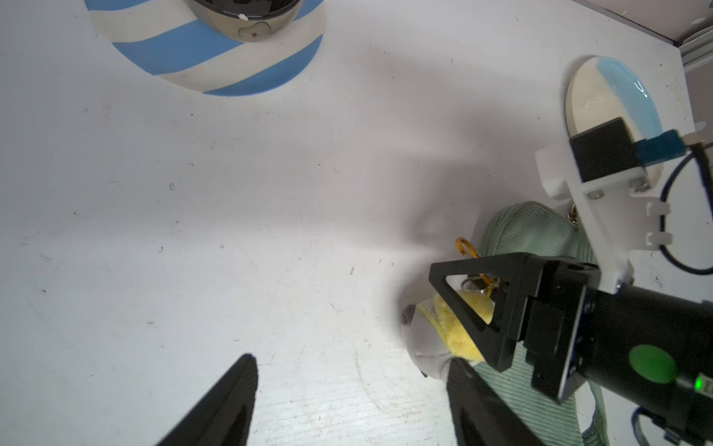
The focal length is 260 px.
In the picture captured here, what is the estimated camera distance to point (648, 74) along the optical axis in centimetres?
47.0

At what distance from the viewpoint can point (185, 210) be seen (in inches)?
8.49

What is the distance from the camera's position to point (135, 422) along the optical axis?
18.9cm

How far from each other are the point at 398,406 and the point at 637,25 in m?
0.755

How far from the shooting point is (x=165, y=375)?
0.198 meters

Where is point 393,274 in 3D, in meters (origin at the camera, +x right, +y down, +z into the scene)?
(0.037, 0.048, 0.265)

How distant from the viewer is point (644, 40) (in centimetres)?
48.3

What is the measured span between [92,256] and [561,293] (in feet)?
1.021

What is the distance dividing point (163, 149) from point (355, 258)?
186 millimetres

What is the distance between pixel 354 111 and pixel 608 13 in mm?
545

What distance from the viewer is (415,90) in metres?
0.305

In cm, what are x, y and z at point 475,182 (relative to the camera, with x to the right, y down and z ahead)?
(14.1, -4.6, 31.3)

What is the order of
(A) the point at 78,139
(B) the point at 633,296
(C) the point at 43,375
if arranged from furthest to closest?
(A) the point at 78,139 → (C) the point at 43,375 → (B) the point at 633,296

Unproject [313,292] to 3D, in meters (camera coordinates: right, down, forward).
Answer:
(-0.039, 0.058, 0.239)

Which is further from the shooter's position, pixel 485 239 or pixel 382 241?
pixel 485 239

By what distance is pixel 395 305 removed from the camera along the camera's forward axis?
10.28 inches

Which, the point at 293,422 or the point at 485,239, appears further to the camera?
the point at 485,239

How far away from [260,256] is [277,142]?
0.101 meters

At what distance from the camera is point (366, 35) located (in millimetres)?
294

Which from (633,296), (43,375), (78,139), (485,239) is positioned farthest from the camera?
(485,239)

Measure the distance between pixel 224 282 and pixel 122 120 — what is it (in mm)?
148

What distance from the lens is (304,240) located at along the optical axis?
242 mm

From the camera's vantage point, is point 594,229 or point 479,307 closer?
point 594,229
